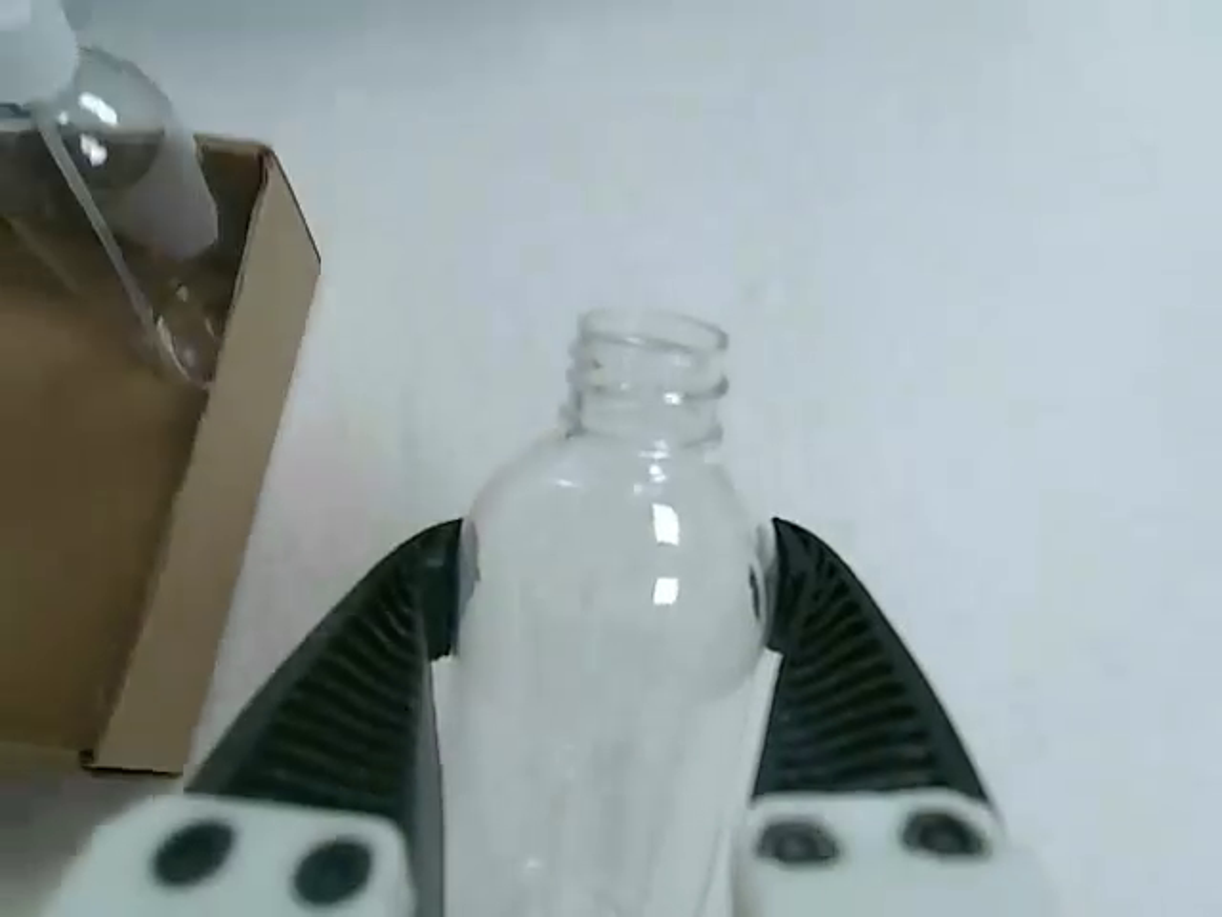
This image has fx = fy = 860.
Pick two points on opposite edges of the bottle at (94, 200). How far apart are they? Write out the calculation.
Actual span ≈ 4.9 cm
Opposite edges: (38, 257), (177, 118)
Apparent span = √((177 - 38)² + (257 - 118)²) = 197 px
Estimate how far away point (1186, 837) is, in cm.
23.7
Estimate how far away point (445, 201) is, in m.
0.305
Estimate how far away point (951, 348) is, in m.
0.304
